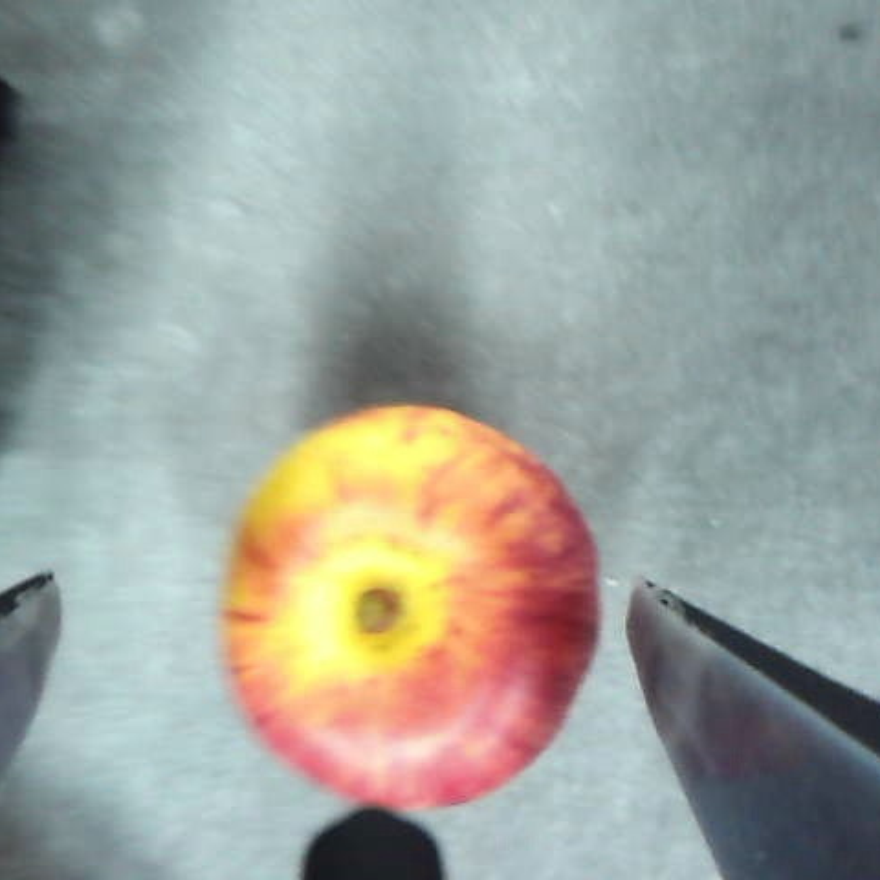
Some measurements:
For the fingers to line up with the apple, the hand should shift 0.7 centimeters right.
Looking down the gripper's axis, the fingertips are behind the apple by 1.5 centimeters.
